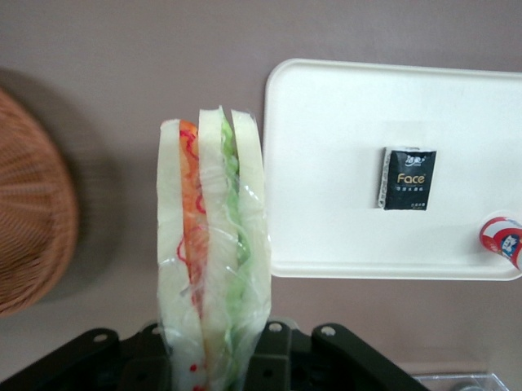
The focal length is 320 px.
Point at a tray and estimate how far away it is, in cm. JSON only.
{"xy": [334, 113], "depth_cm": 36.6}
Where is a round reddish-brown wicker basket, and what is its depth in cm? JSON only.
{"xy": [38, 207], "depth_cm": 36.9}
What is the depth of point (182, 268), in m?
0.13
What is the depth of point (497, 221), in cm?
41.2
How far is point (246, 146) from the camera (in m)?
0.15
